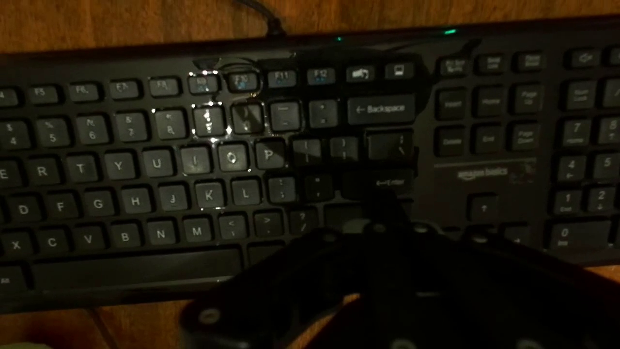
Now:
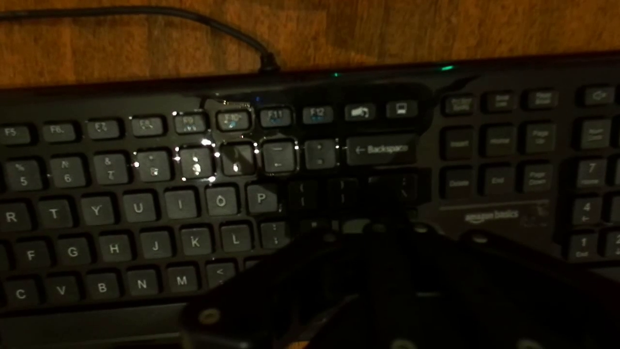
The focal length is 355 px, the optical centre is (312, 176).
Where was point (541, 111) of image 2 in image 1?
[530, 73]
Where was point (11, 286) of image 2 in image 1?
[43, 235]
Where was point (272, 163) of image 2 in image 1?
[279, 122]
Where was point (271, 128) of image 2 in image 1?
[278, 89]
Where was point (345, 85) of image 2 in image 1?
[346, 48]
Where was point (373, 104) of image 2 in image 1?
[372, 67]
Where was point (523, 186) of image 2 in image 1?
[512, 144]
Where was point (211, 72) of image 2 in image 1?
[221, 38]
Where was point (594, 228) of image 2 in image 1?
[578, 185]
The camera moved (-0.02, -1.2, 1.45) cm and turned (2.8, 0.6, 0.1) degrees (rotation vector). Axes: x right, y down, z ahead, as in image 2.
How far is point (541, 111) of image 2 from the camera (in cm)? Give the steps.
Match in image 1: (530, 73)
Lens distortion: small
Corrected for the turn = (530, 73) rotated by (-2.8, -0.6, -0.1) degrees = (522, 92)
Parallax in x = 522 - 541 = -19 px
Pixels from centre = 522 - 312 = 210 px
Depth = (focal length × move right - pixels from centre × move ahead) / parallax = (355 × (-0.02) - 210 × 1.45) / (-19) = (-7.1 - 304.5) / (-19) = -311.6 / (-19) = 16.4 cm
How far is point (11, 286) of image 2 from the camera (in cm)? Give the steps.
Match in image 1: (43, 235)
Lens distortion: small
Corrected for the turn = (43, 235) rotated by (-2.8, -0.6, -0.1) degrees = (35, 254)
Parallax in y = 254 - 286 = -32 px
Pixels from centre = 254 - 176 = 78 px
Depth = (focal length × move down - pixels from centre × move ahead) / parallax = (355 × (-1.2) - 78 × 1.45) / (-32) = (-426 - 113.1) / (-32) = -539.1 / (-32) = 16.8 cm
